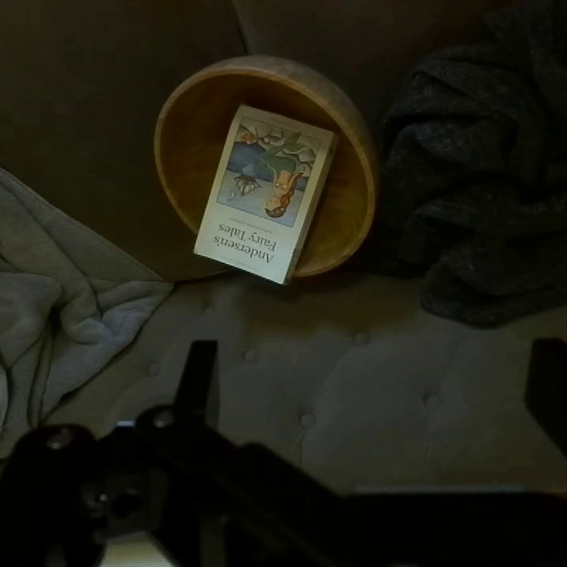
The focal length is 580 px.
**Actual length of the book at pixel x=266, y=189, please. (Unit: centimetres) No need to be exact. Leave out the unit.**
19

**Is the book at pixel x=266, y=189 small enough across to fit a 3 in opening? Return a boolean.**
False

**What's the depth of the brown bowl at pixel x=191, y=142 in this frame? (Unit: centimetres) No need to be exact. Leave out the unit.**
72

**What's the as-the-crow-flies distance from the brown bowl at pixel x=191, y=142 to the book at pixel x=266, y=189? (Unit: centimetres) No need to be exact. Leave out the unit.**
11

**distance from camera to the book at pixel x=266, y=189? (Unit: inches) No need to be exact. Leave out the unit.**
28

